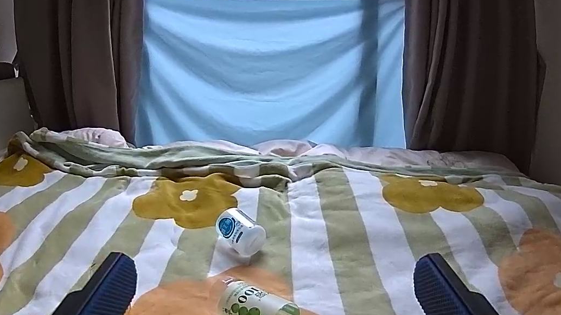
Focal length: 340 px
[request] Judging by the image, how wide do you think the white jar at column 237, row 226 is? Measure in m. Answer in JSON.
[reply] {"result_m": 0.057}
[request] So how long's the white jar at column 237, row 226? Measure in m. Answer in JSON.
[reply] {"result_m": 0.091}
[request] Which one is less deep in the scene, the white jar at column 237, row 226 or the blue cloth at column 246, row 70? Answer in JSON.
[reply] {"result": "white jar"}
